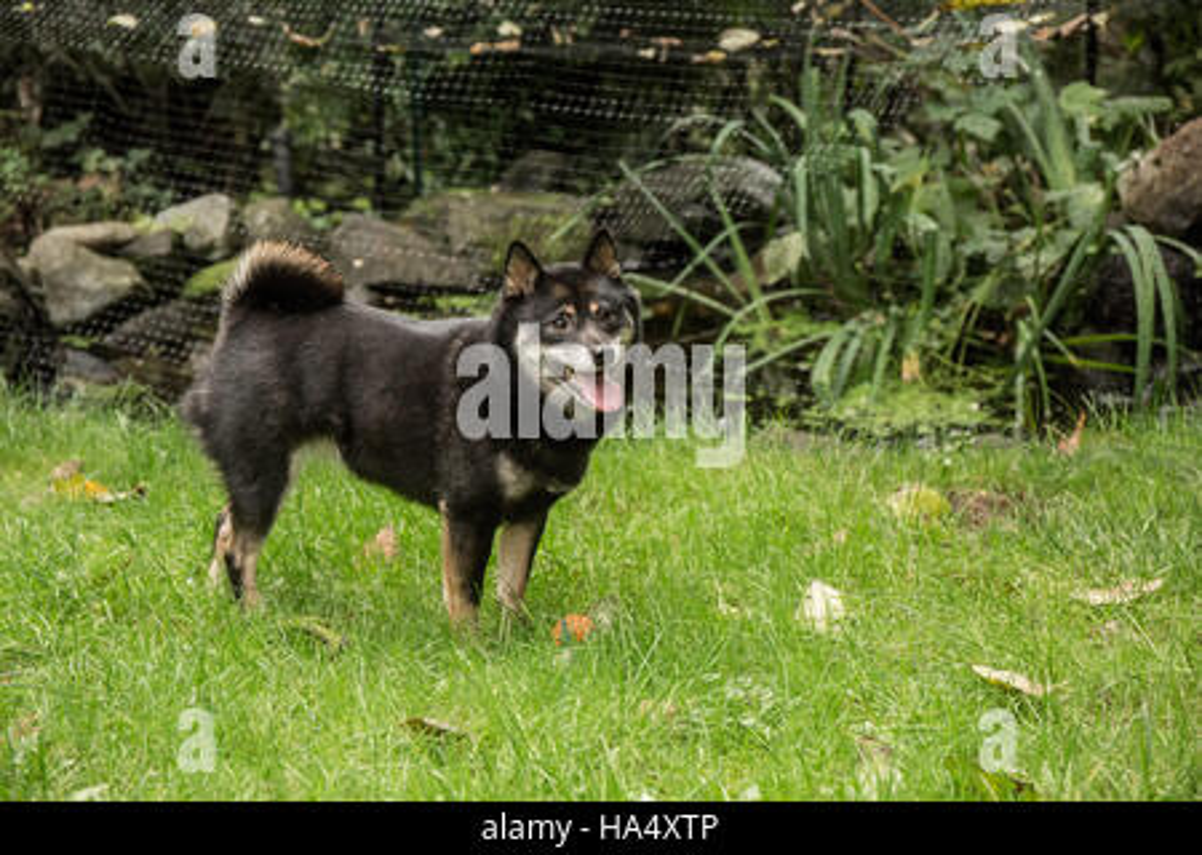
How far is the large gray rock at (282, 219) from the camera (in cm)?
639.5
